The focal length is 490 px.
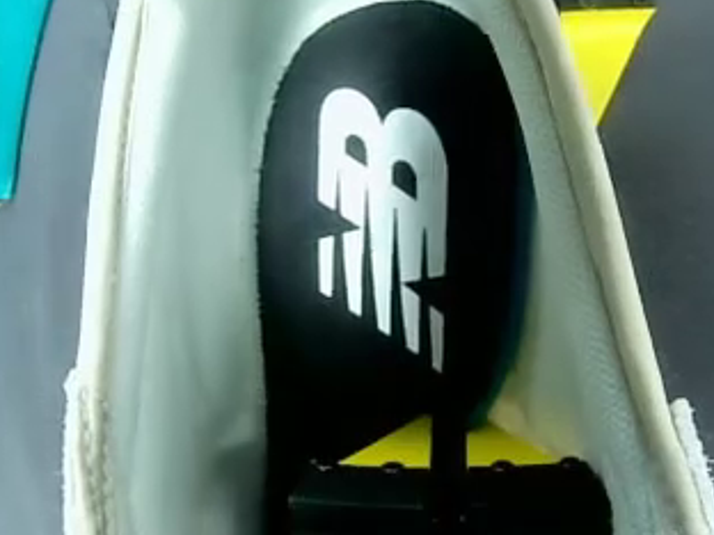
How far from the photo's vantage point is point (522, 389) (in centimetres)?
10.7

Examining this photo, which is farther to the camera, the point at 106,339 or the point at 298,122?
the point at 298,122

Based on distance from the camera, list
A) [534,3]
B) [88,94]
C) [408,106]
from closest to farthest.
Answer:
[534,3]
[408,106]
[88,94]

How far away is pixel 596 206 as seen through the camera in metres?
0.070

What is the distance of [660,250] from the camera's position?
0.116 meters

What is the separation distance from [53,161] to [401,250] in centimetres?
17.2

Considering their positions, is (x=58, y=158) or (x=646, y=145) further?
(x=58, y=158)

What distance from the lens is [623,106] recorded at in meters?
0.118

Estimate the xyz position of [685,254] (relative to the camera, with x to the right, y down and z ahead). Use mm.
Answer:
(92, -2, 114)

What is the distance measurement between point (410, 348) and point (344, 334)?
17 mm

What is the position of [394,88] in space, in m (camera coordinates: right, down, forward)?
(0.008, -0.041, 0.106)

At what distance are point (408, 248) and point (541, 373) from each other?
0.042 metres

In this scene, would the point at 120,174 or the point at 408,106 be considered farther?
the point at 408,106

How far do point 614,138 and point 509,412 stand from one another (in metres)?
0.082

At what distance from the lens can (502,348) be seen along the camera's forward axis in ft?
0.362

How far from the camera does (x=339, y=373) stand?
0.399 feet

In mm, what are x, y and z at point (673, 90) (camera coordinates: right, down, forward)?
(92, -52, 113)

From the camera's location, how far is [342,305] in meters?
0.119

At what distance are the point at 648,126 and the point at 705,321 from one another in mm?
60

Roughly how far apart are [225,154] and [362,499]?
7.8 cm

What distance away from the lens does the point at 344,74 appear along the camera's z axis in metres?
0.108

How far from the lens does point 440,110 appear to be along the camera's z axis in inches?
4.11

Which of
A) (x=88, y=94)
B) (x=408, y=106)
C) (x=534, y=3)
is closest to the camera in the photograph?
(x=534, y=3)
